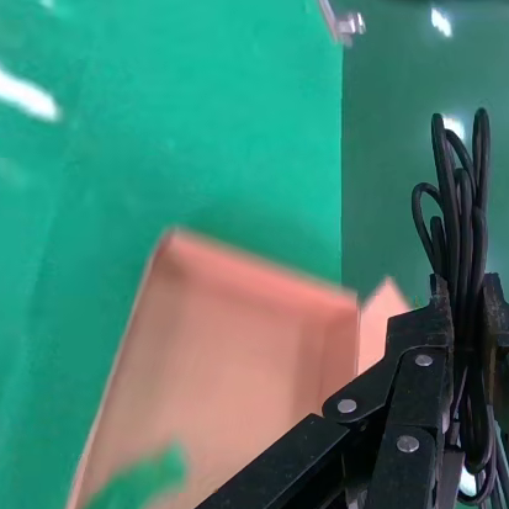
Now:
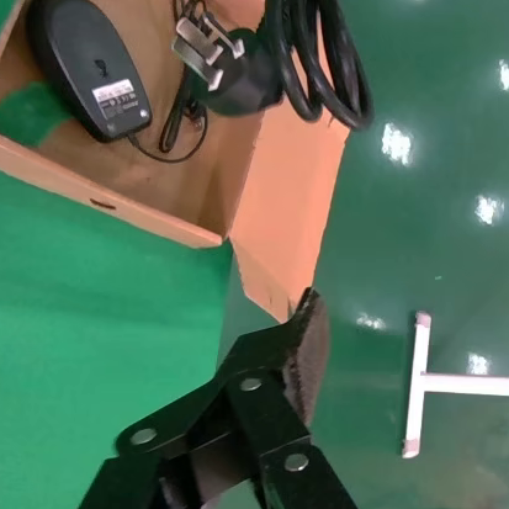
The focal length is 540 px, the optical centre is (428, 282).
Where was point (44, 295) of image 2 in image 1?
out of view
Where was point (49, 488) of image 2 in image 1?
out of view
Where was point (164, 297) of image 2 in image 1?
out of view
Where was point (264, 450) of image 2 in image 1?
on the gripper
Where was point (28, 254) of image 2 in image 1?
out of view
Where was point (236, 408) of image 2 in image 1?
on the gripper
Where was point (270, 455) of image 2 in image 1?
on the gripper
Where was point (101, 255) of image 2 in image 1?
out of view
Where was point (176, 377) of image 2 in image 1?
out of view
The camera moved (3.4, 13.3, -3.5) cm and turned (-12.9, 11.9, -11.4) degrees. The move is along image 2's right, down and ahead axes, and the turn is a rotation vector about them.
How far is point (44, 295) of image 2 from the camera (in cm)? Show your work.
In image 1: out of view, so can't triangulate
Depth by eye: about 41.9 cm
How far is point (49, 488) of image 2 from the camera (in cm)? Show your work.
In image 1: out of view, so can't triangulate
Depth by eye: about 41.8 cm
